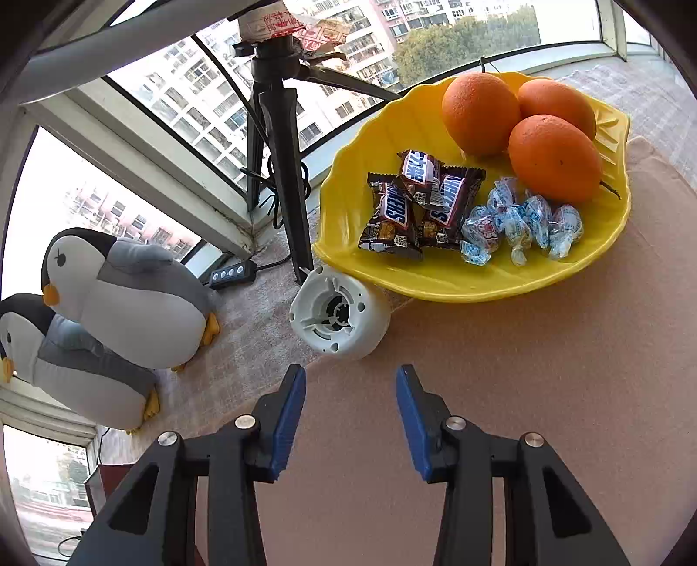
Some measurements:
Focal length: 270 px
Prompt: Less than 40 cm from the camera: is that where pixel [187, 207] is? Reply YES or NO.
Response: YES

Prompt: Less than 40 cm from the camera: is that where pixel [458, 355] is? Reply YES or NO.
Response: YES

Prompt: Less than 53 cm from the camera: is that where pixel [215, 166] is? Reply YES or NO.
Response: YES

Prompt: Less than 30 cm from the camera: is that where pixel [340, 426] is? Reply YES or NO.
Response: YES

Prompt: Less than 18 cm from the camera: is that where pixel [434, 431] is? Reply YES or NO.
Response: YES

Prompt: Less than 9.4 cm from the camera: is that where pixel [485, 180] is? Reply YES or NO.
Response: NO

